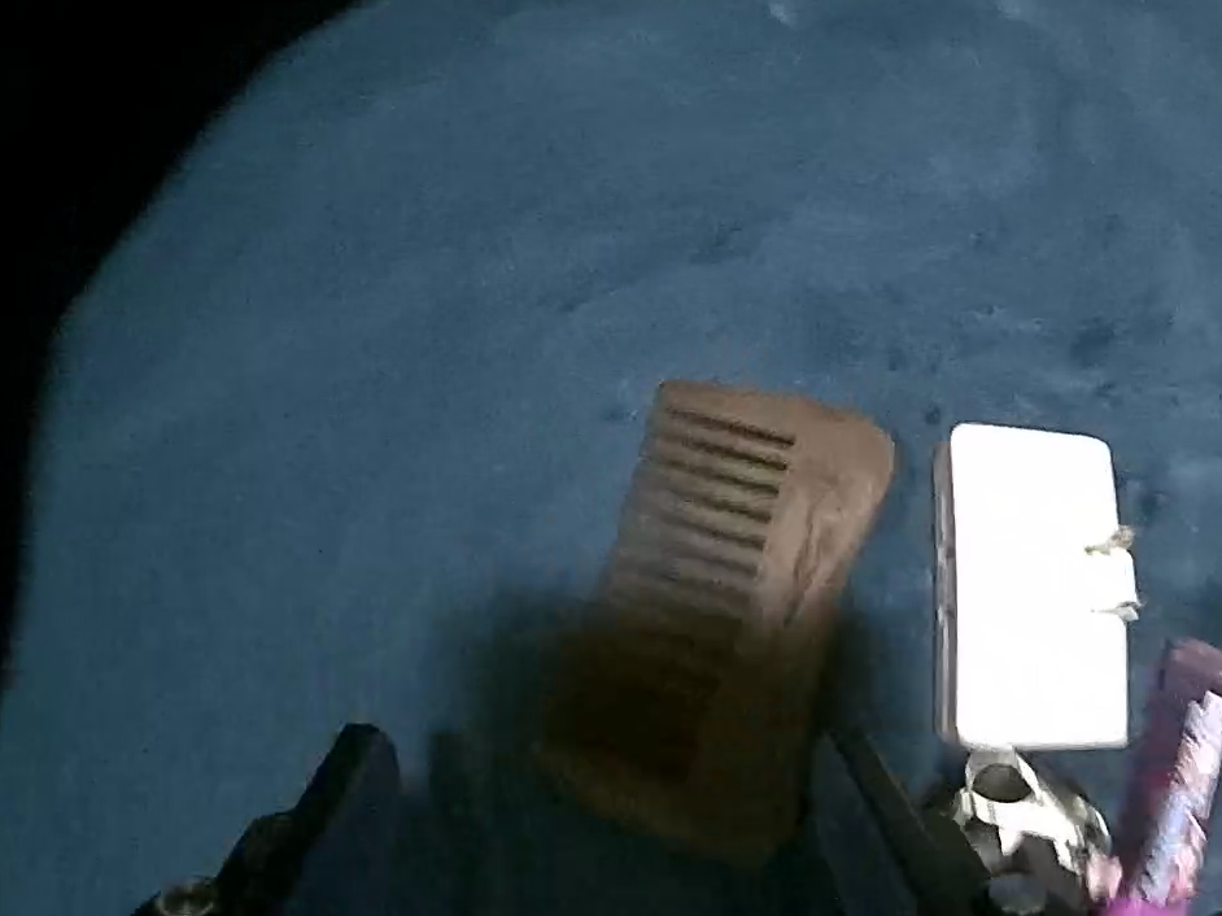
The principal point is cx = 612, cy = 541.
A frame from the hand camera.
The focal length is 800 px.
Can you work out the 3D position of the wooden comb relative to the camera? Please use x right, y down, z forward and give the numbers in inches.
(0.8, 0.6, 5.5)
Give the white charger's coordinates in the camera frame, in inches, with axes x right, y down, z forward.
(3.0, 0.3, 5.2)
